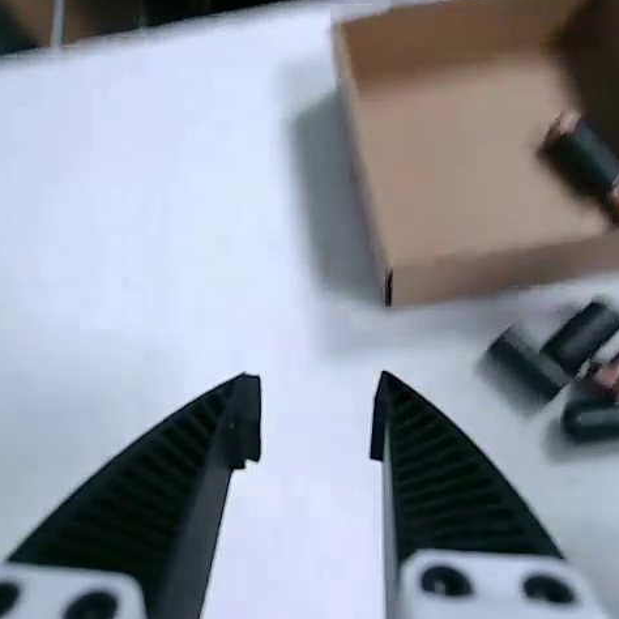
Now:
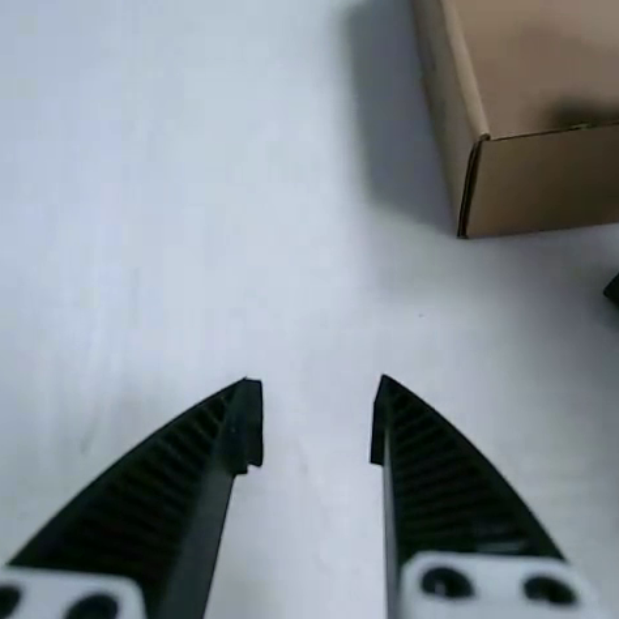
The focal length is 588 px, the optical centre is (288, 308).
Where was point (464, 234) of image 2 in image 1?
[389, 306]
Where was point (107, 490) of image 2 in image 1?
on the gripper
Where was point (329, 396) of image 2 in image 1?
[296, 432]
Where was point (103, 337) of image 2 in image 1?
[128, 392]
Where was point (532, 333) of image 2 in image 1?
[435, 381]
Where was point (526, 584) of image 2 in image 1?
on the gripper
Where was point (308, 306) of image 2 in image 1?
[278, 363]
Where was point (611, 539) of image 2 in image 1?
hidden
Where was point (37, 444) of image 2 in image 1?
hidden
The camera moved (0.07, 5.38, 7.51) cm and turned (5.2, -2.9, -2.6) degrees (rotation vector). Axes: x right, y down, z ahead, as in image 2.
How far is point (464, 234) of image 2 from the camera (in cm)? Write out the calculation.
Same point in image 1: (389, 306)
Lens distortion: small
Without the rotation = (389, 306) rotated by (-5.2, 2.9, 2.6) degrees = (419, 365)
Shift in y = 365 - 234 = 131 px
Pixels from centre = 365 - 308 = 57 px
Depth = (focal length * move down - pixels from centre * move ahead) / shift = (588 * 5.38 - 57 * 7.51) / 131 = (3163.44 - 428.07) / 131 = 2735.37 / 131 = 20.9 cm
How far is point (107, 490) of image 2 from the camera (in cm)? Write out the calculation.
Same point in image 1: it moves with the camera, so can't triangulate
Estimated depth ≈ 9.7 cm
